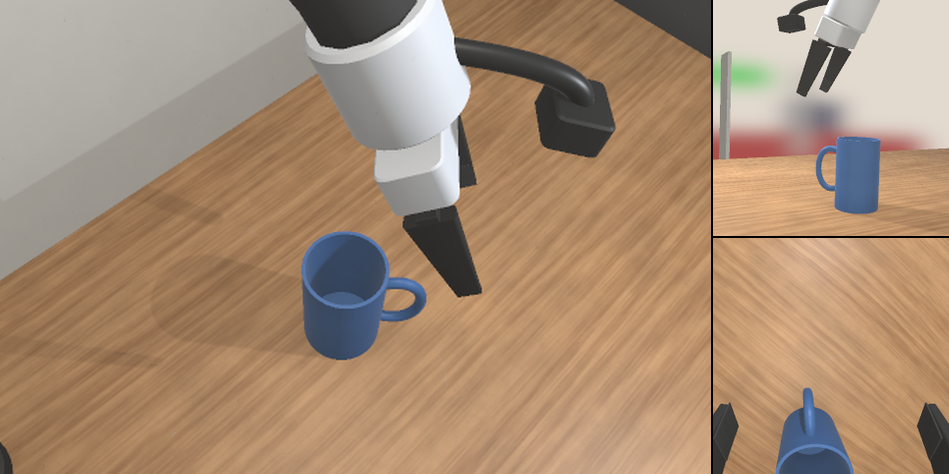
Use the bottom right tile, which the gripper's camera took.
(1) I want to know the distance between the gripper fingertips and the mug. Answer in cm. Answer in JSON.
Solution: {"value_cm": 19.0}
